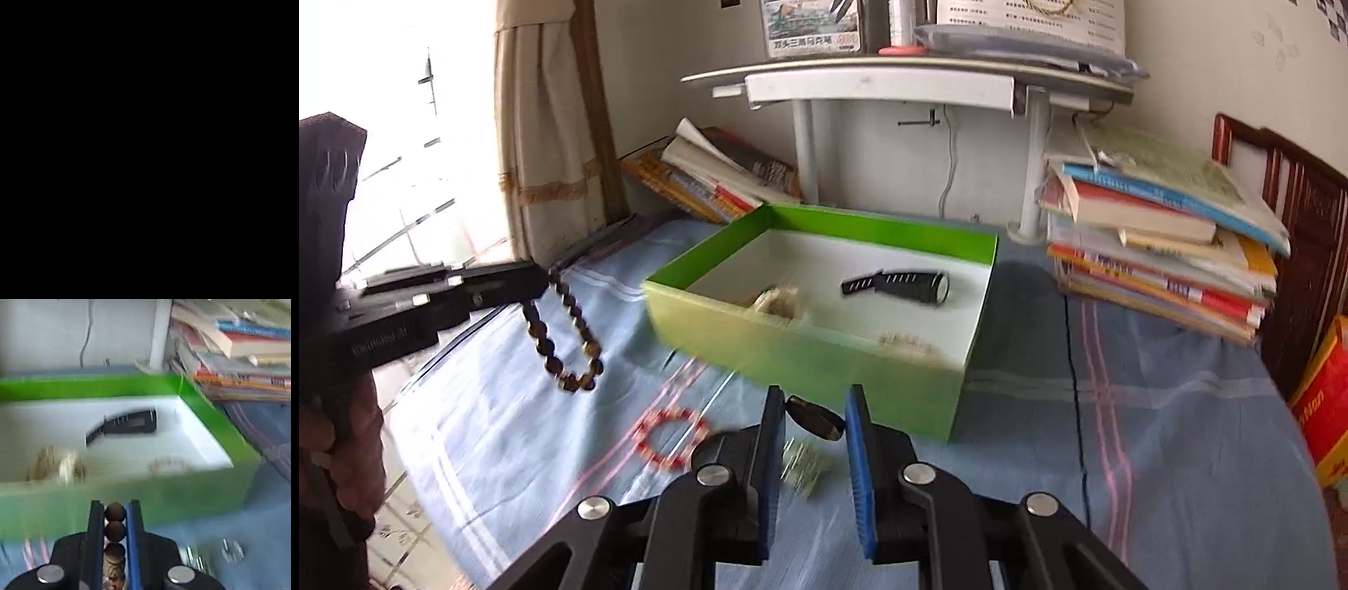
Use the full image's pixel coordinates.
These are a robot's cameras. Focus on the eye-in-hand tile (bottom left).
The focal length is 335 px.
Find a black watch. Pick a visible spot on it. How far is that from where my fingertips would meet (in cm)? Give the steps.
Where the fingertips would meet: pixel (111, 511), depth ≈ 13.1 cm
Black watch: pixel (124, 424), depth ≈ 45.1 cm
Forward = object depth - fingertip depth = 45.1 - 13.1 = 32.0 cm
Right of the fingertips ≈ 1.6 cm
Down from the fingertips ≈ -3.6 cm
Distance = √(forward² + right² + down²) = √(32.0² + 1.6² + (-3.6)²) = 32.2 cm
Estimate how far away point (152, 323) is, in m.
0.683
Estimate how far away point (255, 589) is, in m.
0.260
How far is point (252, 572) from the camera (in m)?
0.278
